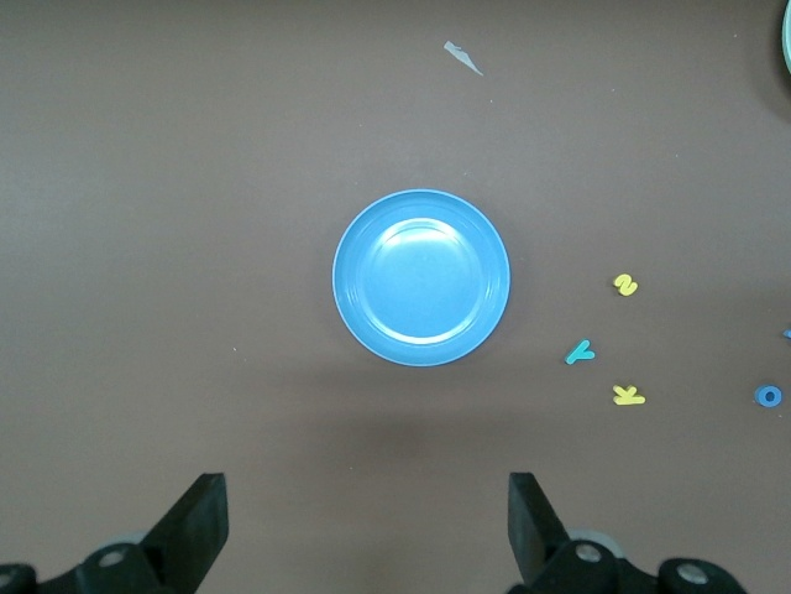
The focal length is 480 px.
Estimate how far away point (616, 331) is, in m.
0.552
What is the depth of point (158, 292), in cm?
57.9
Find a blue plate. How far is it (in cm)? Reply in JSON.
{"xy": [420, 277], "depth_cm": 55.2}
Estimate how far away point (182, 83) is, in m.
0.556
